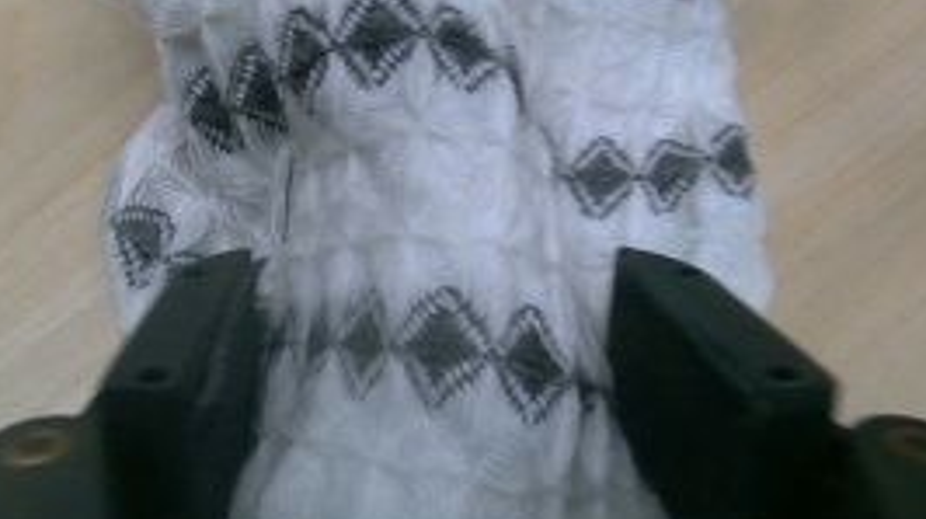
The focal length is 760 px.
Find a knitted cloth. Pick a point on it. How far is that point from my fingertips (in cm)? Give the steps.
Where the fingertips would meet: at (426, 311), depth ~ 11.4 cm
Knitted cloth: at (447, 120), depth ~ 8.7 cm
Ahead = object depth - fingertip depth = 8.7 - 11.4 = -2.7 cm
Right of the fingertips ~ 0.0 cm
Down from the fingertips ~ -2.4 cm
Total distance = sqrt(ahead**2 + right**2 + down**2) = sqrt((-2.7)**2 + 0.0**2 + (-2.4)**2) = 3.6 cm
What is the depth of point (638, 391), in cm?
8.4
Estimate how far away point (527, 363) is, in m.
0.082
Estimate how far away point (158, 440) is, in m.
0.067
